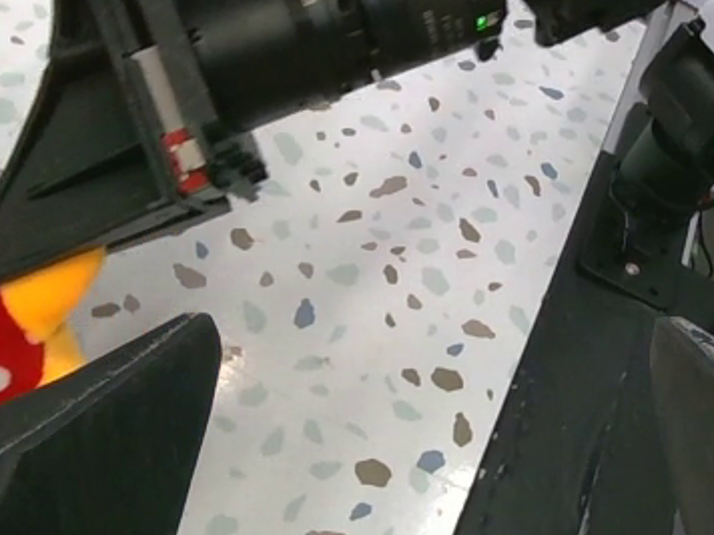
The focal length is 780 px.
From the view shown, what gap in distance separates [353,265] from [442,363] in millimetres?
80

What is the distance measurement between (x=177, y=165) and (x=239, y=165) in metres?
0.029

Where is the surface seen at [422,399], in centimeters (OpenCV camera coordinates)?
(3.7, 7.3, 44.0)

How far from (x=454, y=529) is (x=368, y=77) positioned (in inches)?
9.49

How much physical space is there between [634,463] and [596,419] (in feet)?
0.106

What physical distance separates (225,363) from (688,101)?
31.0 centimetres

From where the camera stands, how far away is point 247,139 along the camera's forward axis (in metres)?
0.298

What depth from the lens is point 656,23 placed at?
0.712m

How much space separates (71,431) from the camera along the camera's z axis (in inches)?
3.94

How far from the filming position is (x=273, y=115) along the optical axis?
0.280m

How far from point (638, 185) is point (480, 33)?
0.295 m

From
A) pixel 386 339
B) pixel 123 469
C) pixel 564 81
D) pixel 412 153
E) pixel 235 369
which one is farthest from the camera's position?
pixel 564 81

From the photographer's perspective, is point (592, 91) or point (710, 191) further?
point (592, 91)

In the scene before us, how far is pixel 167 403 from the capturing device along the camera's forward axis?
12.9 cm

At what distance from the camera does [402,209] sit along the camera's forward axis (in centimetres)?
51.3

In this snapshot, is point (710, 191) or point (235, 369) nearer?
point (235, 369)

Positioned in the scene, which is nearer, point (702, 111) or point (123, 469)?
point (123, 469)

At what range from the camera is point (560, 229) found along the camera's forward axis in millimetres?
534

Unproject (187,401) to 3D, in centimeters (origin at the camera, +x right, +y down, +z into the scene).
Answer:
(-2.8, 2.2, 13.8)

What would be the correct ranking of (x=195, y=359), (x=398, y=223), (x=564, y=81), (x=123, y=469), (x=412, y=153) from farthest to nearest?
(x=564, y=81) → (x=412, y=153) → (x=398, y=223) → (x=195, y=359) → (x=123, y=469)

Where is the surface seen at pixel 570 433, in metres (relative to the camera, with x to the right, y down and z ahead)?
(0.122, 0.095, 0.443)

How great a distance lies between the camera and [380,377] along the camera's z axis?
44.2cm

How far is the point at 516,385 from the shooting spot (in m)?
0.455
